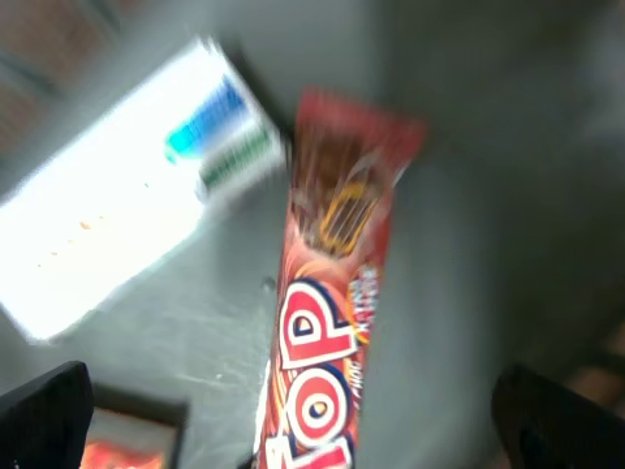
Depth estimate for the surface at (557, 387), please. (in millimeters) 79 mm
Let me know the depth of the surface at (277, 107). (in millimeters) 172 mm
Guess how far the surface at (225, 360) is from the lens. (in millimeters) 178 mm
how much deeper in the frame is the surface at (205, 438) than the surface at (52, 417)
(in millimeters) 96 mm
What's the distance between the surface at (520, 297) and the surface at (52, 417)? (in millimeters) 169 mm
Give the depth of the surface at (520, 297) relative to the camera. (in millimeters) 179 mm
